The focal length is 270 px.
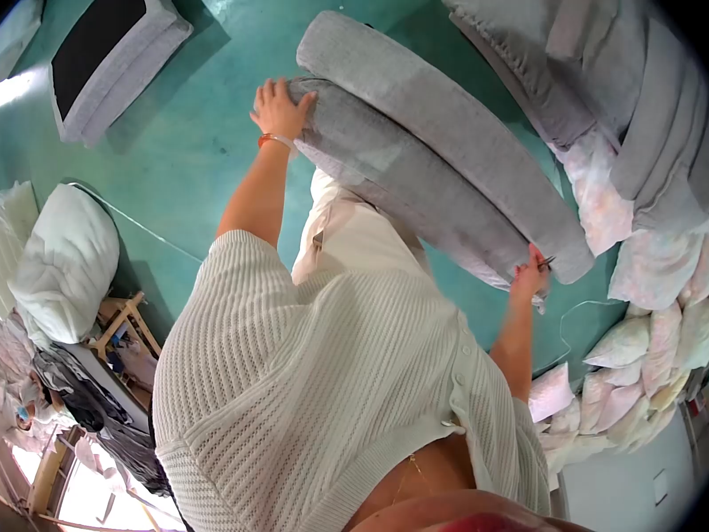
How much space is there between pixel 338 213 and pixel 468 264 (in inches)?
13.24

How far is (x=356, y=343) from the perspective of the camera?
0.637 feet

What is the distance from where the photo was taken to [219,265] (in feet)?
0.721

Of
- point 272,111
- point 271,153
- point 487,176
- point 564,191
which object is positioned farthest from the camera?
point 564,191

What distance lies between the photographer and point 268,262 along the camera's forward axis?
0.254 meters

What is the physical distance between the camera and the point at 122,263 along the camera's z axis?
1.434 m

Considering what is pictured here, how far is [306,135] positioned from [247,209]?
226 millimetres

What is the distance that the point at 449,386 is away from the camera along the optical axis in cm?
21.1

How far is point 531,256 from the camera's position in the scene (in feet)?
1.594

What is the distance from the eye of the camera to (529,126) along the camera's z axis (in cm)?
94.7

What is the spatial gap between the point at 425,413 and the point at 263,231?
10.58 inches

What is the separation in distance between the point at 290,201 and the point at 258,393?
1239mm

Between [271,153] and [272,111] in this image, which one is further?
[272,111]

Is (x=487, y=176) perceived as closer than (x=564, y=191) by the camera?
Yes

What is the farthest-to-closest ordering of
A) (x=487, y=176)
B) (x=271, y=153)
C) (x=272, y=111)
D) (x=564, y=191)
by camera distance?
(x=564, y=191) → (x=487, y=176) → (x=272, y=111) → (x=271, y=153)

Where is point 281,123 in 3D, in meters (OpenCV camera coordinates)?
(-0.117, -0.239, 0.399)

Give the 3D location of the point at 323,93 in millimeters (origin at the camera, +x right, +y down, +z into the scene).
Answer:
(-53, -324, 436)

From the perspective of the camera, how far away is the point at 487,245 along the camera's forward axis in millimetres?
561

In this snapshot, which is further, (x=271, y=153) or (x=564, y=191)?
(x=564, y=191)

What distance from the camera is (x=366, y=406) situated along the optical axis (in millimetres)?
145

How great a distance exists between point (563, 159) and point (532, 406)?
211.1 cm

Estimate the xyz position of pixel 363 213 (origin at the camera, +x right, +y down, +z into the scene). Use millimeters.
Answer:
(18, -105, 540)

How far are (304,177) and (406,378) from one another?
3.745 feet
